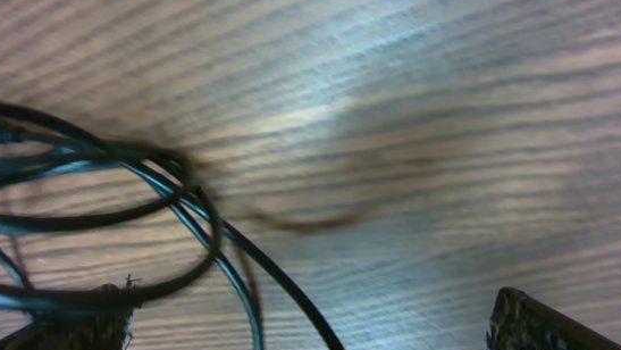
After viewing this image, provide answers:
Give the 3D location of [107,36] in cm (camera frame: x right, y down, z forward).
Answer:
(-9.2, -6.3, 16.7)

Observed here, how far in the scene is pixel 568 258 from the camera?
14.8cm

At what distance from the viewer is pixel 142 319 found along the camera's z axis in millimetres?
193

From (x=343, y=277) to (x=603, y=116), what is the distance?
122mm

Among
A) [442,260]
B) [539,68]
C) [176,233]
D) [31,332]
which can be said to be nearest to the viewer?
[31,332]

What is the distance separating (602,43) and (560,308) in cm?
10.6

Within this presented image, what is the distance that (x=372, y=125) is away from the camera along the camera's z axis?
0.15 meters

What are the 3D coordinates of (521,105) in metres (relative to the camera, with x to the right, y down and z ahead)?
(0.082, -0.027, 0.140)

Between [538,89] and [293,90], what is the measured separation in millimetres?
96

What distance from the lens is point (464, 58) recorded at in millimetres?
141

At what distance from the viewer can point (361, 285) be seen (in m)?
0.17

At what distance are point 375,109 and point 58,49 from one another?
0.15 metres

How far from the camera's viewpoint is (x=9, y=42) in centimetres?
17.7

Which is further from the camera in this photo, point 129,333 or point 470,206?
point 129,333

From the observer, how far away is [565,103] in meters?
0.14

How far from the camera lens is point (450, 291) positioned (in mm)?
160

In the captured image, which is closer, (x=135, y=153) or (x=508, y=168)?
(x=508, y=168)

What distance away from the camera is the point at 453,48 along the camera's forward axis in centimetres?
14.1

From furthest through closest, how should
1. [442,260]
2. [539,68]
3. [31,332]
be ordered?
[442,260], [539,68], [31,332]

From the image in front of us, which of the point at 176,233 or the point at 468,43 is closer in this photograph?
the point at 468,43

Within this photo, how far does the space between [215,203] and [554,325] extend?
138 mm

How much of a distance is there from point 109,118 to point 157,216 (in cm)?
5.1

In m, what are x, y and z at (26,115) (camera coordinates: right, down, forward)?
(-0.139, -0.029, 0.180)
